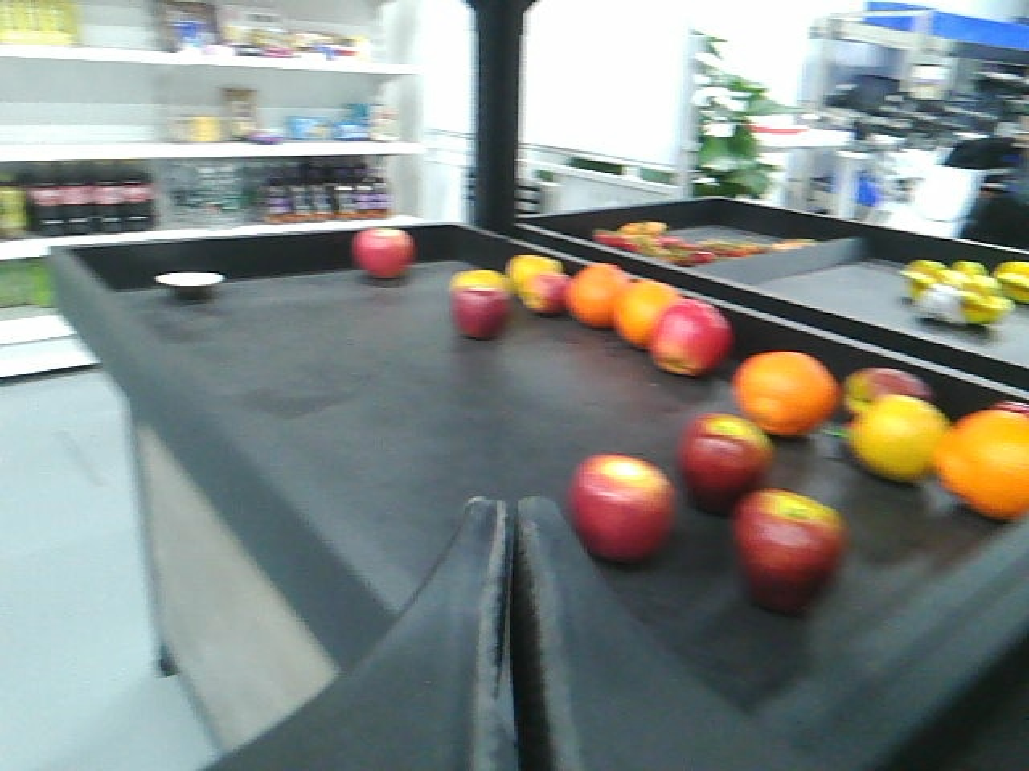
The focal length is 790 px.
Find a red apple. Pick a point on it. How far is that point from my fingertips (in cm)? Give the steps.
Where the fingertips would meet: at (511, 558), depth ≈ 12.0 cm
Red apple: at (619, 493), depth ≈ 58.3 cm
Ahead = object depth − fingertip depth = 58.3 − 12.0 = 46.3 cm
Right of the fingertips ≈ 8.0 cm
Down from the fingertips ≈ 6.8 cm
Total distance = √(ahead² + right² + down²) = √(46.3² + 8.0² + 6.8²) = 47.5 cm
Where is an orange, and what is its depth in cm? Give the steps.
Pixel: (783, 389)
Edges: (752, 357), (819, 424)
Size in the image = √((819 − 752)² + (424 − 357)²) = 95 px
True size ≈ 9.7 cm
Distance = focal length × true size / size in the image = 790 × 9.7 / 95 = 80.7 cm
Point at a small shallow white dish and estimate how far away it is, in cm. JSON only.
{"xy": [187, 285], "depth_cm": 117.7}
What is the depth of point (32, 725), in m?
1.277
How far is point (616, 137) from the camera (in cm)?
214.8
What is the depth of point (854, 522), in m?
0.691
